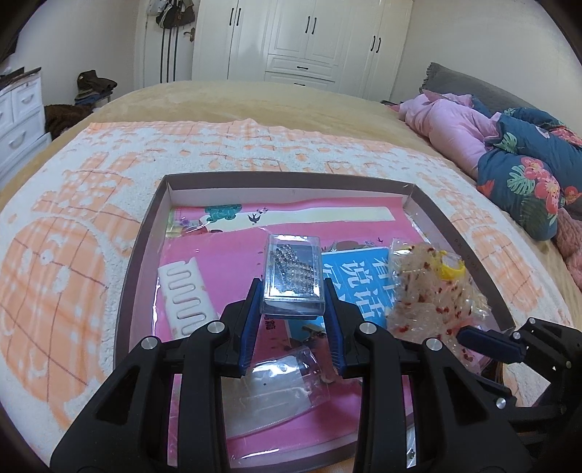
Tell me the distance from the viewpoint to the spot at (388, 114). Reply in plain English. Roughly 108.5 cm.
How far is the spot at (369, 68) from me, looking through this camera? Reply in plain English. It's roughly 199.8 cm from the lens.
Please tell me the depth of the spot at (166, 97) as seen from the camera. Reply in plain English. About 63.2 cm.
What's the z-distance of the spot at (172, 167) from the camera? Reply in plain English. That's 25.7 cm.
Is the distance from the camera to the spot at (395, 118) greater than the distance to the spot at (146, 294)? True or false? true
